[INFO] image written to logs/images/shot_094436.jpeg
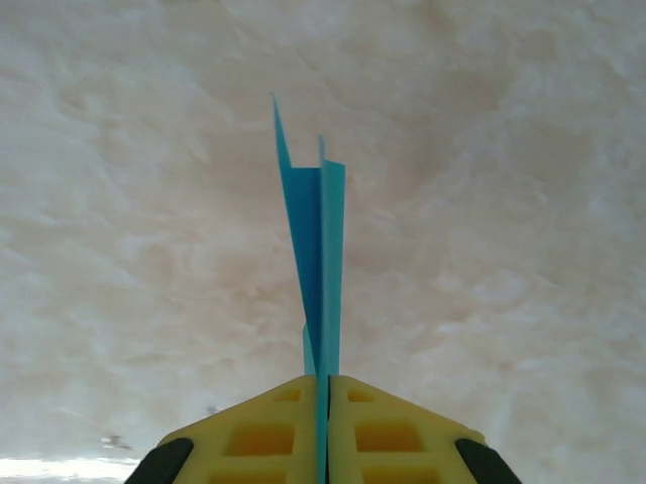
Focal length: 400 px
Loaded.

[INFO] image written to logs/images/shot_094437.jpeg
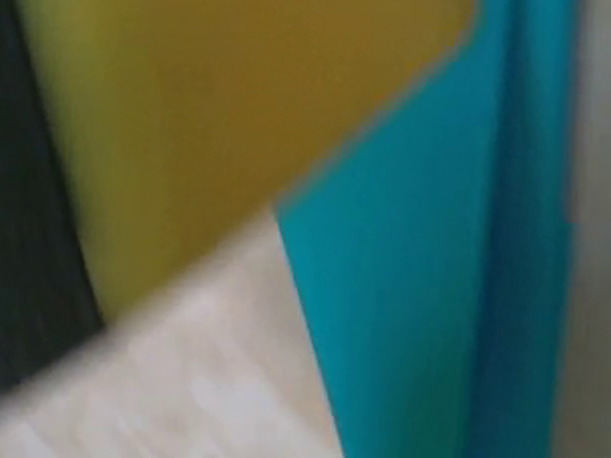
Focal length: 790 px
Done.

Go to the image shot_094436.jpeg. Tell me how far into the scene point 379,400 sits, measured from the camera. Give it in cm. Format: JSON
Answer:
{"result_cm": 7.6}
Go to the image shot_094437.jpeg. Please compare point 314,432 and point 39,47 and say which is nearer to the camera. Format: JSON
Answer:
{"result": "point 39,47"}
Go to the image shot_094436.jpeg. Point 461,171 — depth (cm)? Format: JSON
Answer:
{"result_cm": 26.6}
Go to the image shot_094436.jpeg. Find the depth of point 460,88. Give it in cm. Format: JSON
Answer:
{"result_cm": 26.6}
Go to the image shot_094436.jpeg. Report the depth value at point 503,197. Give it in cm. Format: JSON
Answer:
{"result_cm": 27.3}
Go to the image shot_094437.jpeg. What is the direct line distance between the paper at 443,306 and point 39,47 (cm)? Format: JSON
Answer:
{"result_cm": 7.7}
